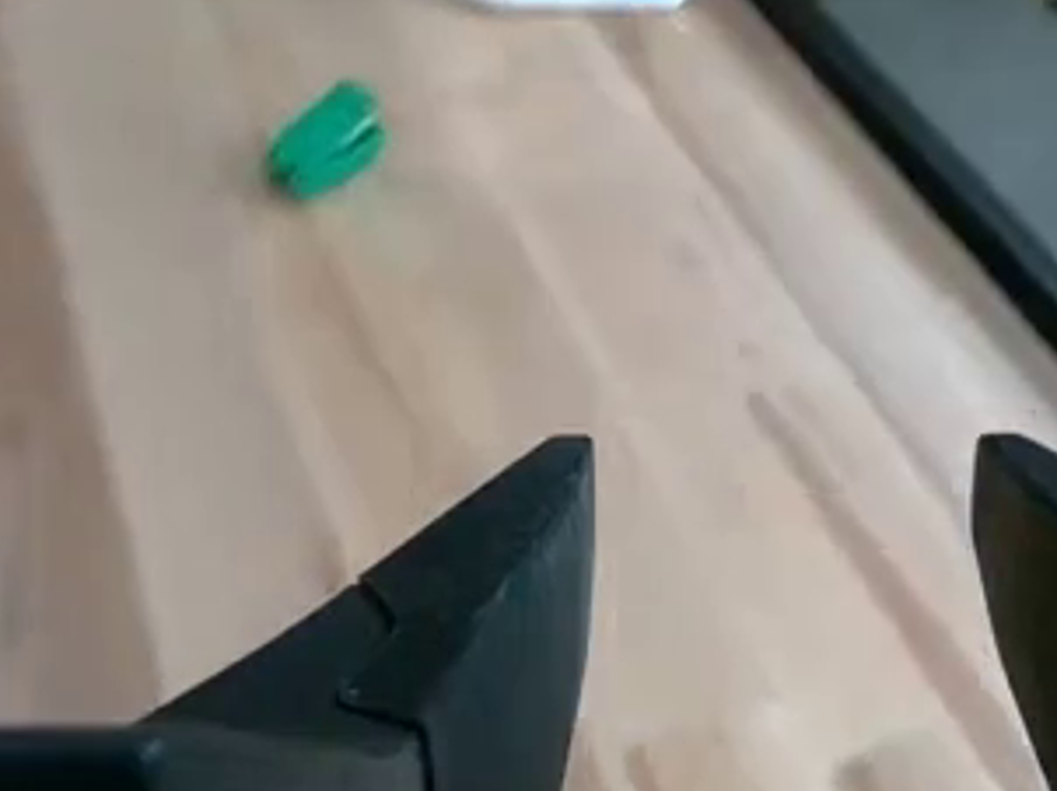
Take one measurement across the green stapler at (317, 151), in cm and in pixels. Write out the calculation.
Actual size ≈ 4.3 cm
Opposite edges: (273, 187), (380, 102)
Size in pixels = √((380 - 273)² + (187 - 102)²) = 137 px
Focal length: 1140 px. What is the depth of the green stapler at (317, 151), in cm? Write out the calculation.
Distance from the camera = focal length × actual size / size in pixels = 1140 × 4.3 / 137 = 35.8 cm
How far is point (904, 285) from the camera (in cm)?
43.3
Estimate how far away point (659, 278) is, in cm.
38.8
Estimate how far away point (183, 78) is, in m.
0.38
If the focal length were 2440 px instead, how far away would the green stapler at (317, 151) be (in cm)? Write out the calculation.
Distance from the camera = focal length × actual size / size in pixels = 2440 × 4.3 / 137 = 76.6 cm
